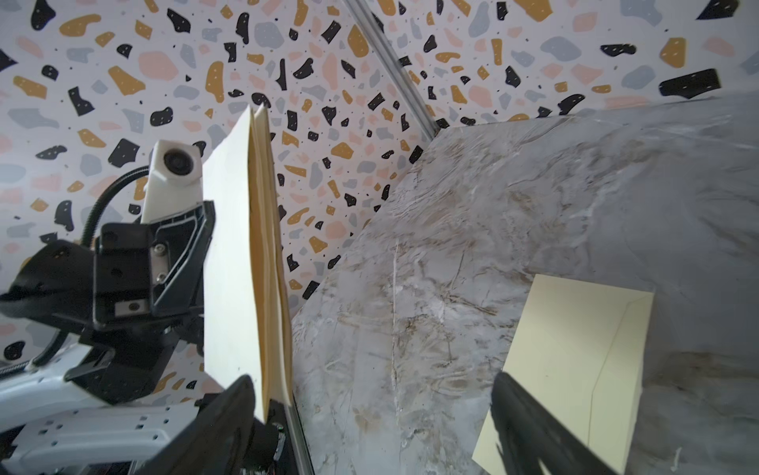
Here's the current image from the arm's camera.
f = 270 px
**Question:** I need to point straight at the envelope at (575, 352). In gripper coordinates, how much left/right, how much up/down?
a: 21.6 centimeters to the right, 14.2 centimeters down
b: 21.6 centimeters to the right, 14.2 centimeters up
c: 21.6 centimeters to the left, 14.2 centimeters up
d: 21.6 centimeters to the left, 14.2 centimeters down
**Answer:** a

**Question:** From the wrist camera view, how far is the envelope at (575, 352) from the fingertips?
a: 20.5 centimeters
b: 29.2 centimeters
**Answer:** b

